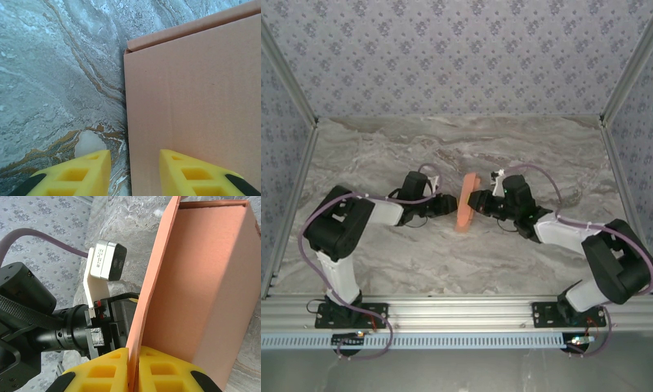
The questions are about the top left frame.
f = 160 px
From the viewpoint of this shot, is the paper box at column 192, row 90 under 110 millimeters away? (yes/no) yes
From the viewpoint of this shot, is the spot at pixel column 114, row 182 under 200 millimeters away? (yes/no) yes
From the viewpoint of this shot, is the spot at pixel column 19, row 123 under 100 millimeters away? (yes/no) yes
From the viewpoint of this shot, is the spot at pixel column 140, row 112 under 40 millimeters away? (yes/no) no
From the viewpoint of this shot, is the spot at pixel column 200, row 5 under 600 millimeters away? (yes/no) yes
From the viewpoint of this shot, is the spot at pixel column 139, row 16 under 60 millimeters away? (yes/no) no
